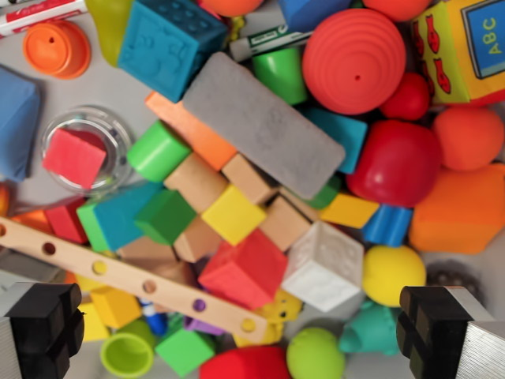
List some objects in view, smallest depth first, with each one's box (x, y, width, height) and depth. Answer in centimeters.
1. red ribbed cup: [303, 9, 103, 105], 29.1 cm
2. gray felt eraser: [183, 53, 162, 146], 30.2 cm
3. red plastic apple: [347, 120, 95, 88], 32.4 cm
4. red plastic apple: [380, 73, 51, 48], 33.0 cm
5. teal textured block: [302, 108, 66, 66], 33.2 cm
6. orange plastic cup: [23, 21, 68, 59], 33.2 cm
7. red wooden cube: [43, 129, 64, 61], 35.2 cm
8. white textured block: [282, 222, 82, 90], 35.4 cm
9. teal textured block: [135, 190, 61, 56], 35.4 cm
10. red wooden cube: [199, 230, 88, 80], 35.7 cm
11. yellow wooden cube: [201, 185, 66, 61], 36.6 cm
12. yellow wooden cube: [320, 193, 60, 35], 36.8 cm
13. red wooden cube: [44, 197, 44, 47], 37.2 cm
14. wooden strip with holes: [0, 217, 267, 125], 37.3 cm
15. yellow ball: [363, 246, 63, 61], 38.2 cm
16. yellow wooden cube: [90, 287, 52, 41], 39.9 cm
17. teal textured block: [155, 314, 60, 63], 41.9 cm
18. yellow wooden cube: [79, 302, 31, 40], 42.0 cm
19. yellow wooden cube: [233, 323, 51, 24], 42.5 cm

